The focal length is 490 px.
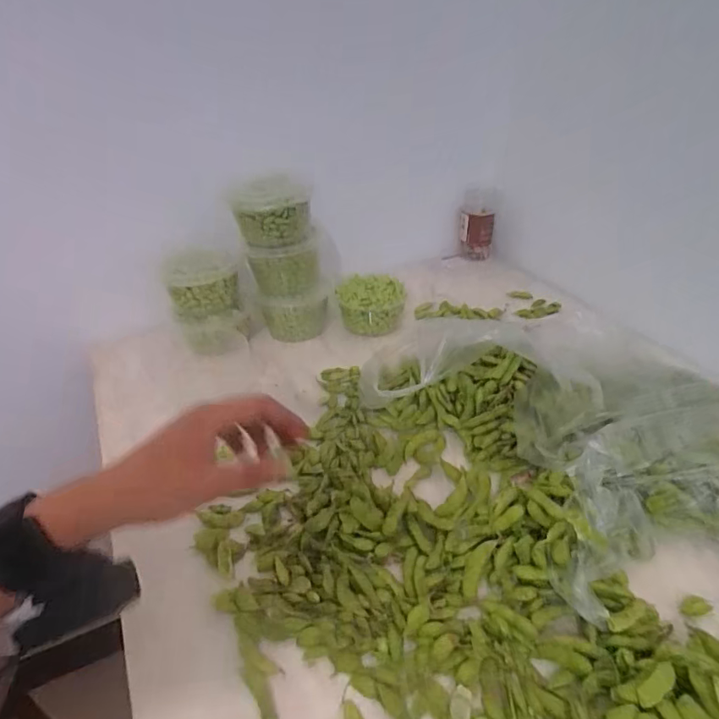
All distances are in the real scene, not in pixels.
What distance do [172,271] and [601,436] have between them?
20.13 inches

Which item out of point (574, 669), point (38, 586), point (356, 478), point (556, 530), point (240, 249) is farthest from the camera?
point (240, 249)

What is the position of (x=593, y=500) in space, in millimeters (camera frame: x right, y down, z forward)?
(188, 113, 398)

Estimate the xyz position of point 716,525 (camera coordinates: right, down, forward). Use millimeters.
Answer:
(308, 144, 426)

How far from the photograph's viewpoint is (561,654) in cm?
35.1

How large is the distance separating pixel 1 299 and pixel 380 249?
42.27 inches

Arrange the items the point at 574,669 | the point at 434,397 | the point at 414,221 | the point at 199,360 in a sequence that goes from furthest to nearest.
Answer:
the point at 414,221, the point at 199,360, the point at 434,397, the point at 574,669

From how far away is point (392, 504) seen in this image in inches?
17.46

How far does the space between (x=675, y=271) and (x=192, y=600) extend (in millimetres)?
779

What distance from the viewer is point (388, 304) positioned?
674 millimetres

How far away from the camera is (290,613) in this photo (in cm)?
38.0

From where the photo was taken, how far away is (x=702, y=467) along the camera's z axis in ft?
1.38

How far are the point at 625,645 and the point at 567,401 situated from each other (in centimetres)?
21.1

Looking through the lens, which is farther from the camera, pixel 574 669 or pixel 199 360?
pixel 199 360

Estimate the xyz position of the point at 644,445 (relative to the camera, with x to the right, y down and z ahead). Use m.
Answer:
(0.253, 0.076, 0.437)

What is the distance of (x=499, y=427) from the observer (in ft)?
1.68

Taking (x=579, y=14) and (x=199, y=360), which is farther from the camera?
(x=199, y=360)

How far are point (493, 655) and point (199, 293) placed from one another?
1.622ft

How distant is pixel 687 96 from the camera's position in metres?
0.53

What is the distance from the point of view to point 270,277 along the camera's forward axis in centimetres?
64.0

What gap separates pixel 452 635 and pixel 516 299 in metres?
0.57

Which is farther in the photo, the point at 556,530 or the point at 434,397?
the point at 434,397

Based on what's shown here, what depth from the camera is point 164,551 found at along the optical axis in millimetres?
432
